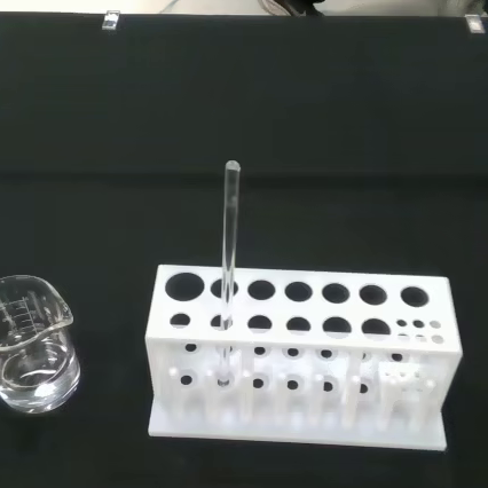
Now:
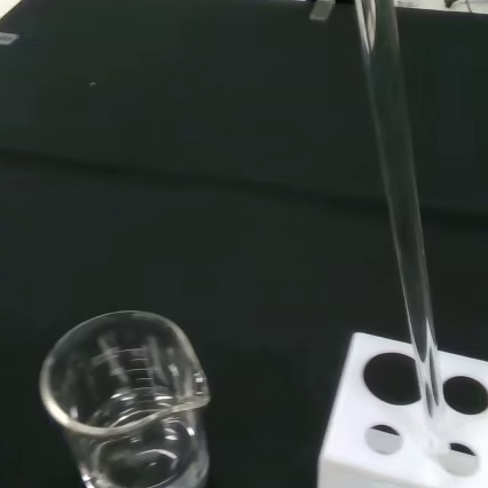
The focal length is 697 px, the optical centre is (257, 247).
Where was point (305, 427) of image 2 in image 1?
[140, 334]
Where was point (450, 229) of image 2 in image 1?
[224, 189]
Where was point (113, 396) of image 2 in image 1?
[9, 334]
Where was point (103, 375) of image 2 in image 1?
[0, 321]
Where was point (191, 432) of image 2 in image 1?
[64, 349]
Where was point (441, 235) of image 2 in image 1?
[219, 194]
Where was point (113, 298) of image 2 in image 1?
out of view
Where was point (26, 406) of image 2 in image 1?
out of view
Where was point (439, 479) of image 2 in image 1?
[211, 335]
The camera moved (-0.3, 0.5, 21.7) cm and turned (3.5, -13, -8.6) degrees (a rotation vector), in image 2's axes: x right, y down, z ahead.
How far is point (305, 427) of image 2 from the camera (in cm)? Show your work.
Match in image 1: (140, 334)
Lens distortion: small
Without the rotation = (140, 334) rotated by (-3.5, 13, 8.6) degrees = (284, 369)
Disparity in y = 369 - 427 = -58 px
Pixels from centre = 369 - 247 = 122 px
Depth = (focal length * move down - pixels from centre * move ahead) / disparity = (697 * 0.5 - 122 * 21.7) / (-58) = (348.5 - 2647.4) / (-58) = -2298.9 / (-58) = 39.6 cm
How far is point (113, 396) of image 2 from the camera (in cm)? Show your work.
Match in image 1: (9, 334)
Lens distortion: small
Without the rotation = (9, 334) rotated by (-3.5, 13, 8.6) degrees = (162, 347)
Disparity in x = 162 - 113 = 49 px
Pixels from centre = 162 - 257 = -95 px
Depth = (focal length * move right - pixels from centre * move ahead) / disparity = (697 * (-0.3) - (-95) * 21.7) / 49 = (-209.1 - (-2061.5)) / 49 = 1852.4 / 49 = 37.8 cm
